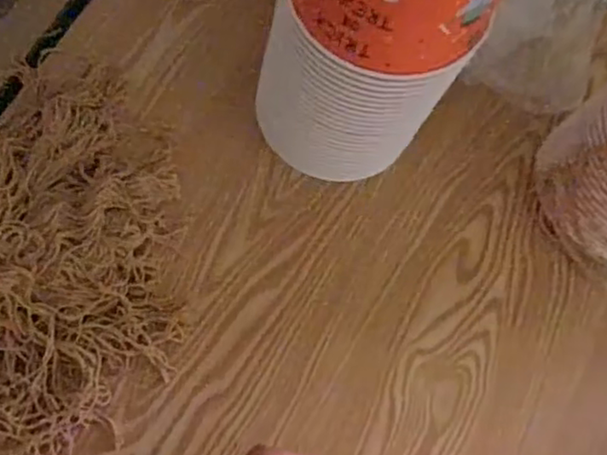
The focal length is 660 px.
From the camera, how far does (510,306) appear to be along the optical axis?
672mm

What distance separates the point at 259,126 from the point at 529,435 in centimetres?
38.1

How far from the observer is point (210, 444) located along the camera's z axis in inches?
22.50

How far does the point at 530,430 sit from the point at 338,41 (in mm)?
388

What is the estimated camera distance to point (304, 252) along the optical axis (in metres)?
0.652

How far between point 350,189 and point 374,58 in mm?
199

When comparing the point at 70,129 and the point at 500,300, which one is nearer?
the point at 70,129

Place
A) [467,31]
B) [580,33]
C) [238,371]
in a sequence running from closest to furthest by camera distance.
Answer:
1. [467,31]
2. [238,371]
3. [580,33]

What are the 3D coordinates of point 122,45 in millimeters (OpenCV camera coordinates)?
(-199, -200, 698)

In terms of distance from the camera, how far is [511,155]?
725 mm

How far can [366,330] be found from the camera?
636mm

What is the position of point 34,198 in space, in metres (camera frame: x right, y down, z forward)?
(-0.238, -0.025, 0.551)

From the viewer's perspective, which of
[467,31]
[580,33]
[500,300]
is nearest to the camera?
[467,31]

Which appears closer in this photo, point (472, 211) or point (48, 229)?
point (48, 229)

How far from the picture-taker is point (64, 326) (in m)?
0.545

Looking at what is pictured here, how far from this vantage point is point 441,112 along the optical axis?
72.0cm

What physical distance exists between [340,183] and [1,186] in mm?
329

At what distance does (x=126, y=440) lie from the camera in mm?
551

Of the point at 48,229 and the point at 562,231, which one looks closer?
the point at 48,229

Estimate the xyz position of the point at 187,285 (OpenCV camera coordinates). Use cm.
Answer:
(-10.9, 5.5, 60.7)

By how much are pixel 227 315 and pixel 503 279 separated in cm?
27.1

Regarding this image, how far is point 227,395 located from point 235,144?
0.822ft

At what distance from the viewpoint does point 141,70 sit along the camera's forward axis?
68.8cm
